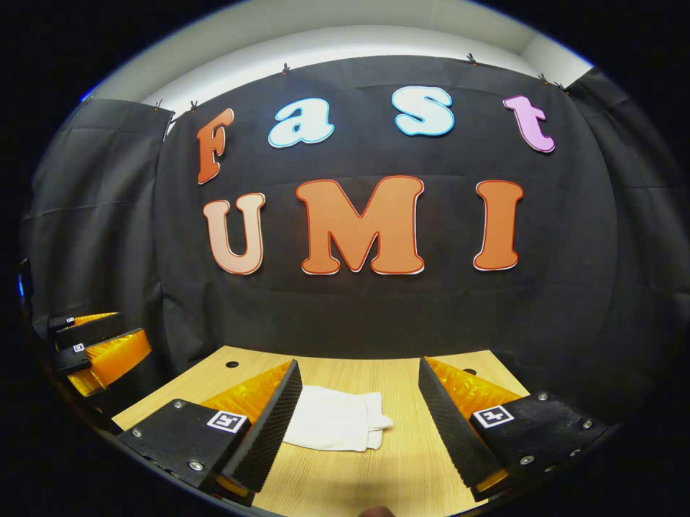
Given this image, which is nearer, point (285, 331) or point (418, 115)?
point (418, 115)

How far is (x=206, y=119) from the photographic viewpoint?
65.3cm

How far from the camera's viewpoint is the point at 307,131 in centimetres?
60.5

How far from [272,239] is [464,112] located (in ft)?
2.520

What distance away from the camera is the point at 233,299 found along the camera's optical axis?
78.3cm

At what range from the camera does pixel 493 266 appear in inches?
23.31

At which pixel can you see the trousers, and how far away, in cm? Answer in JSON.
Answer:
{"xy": [334, 429], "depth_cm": 37.4}

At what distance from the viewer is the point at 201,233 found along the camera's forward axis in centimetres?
75.1

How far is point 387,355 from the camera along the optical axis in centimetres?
72.8

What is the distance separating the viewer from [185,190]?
721mm

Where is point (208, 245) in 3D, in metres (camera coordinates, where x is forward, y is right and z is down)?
(0.761, -0.520, -0.057)

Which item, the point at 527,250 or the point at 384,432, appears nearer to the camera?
the point at 384,432

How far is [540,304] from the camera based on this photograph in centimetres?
58.0

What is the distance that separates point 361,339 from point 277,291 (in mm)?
333

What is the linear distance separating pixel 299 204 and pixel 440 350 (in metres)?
0.720

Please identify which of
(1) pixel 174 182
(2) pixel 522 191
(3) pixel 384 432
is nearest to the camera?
(3) pixel 384 432

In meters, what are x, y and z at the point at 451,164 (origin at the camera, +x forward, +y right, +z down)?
(0.554, 0.298, -0.308)

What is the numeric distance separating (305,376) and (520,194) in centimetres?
95.2

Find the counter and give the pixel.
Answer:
[410, 459]
